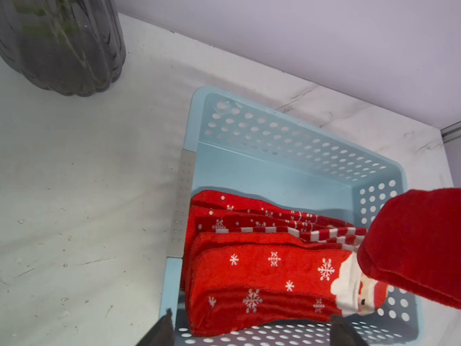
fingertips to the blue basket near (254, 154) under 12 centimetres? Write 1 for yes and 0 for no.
0
